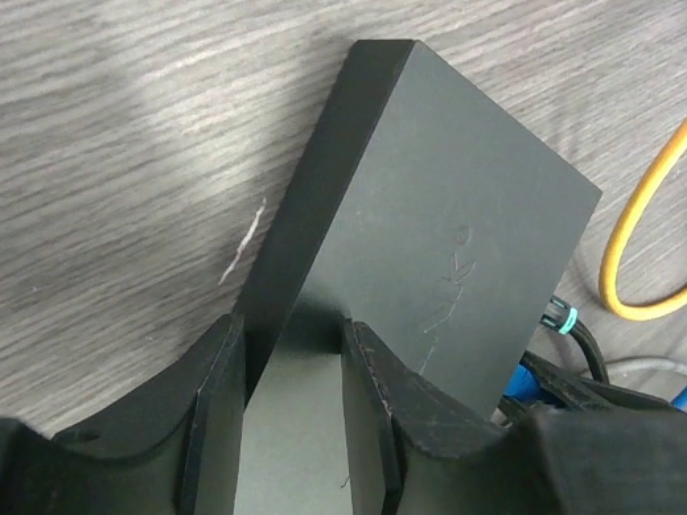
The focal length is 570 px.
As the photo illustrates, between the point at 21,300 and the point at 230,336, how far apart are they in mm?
52

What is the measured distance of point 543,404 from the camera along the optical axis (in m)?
0.232

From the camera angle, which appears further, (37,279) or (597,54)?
(597,54)

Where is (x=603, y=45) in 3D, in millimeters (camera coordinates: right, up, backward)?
(96, 79, -218)

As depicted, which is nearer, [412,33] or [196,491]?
[196,491]

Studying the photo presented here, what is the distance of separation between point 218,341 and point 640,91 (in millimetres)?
207

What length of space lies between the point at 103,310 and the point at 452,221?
9.8 centimetres

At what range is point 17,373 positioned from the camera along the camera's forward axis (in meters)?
0.134

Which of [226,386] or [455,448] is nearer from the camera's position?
[455,448]

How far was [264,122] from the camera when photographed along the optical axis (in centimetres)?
15.1

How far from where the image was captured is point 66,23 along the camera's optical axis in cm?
11.8

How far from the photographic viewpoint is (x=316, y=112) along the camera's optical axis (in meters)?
0.159

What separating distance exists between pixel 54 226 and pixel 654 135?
242 millimetres

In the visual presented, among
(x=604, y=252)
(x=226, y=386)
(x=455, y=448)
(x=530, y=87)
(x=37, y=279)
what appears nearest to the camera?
(x=455, y=448)

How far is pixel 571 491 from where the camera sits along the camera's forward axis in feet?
0.107

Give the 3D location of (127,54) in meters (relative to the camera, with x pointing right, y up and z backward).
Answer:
(-0.049, 0.046, -0.127)

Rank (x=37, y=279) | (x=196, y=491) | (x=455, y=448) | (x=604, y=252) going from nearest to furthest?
(x=455, y=448), (x=196, y=491), (x=37, y=279), (x=604, y=252)

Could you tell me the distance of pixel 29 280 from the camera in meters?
0.130

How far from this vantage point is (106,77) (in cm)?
12.6

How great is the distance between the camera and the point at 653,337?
0.314 metres

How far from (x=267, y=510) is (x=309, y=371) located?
43mm

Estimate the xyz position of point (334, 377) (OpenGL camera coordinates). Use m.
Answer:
(-0.003, -0.033, -0.158)
